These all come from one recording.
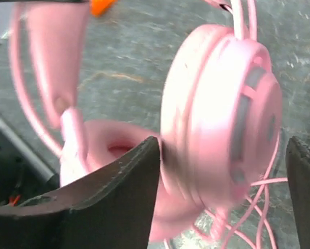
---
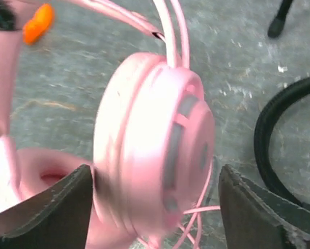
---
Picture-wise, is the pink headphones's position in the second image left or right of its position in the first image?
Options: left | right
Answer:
left
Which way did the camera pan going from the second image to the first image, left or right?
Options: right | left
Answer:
left
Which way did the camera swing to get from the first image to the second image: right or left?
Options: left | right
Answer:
right
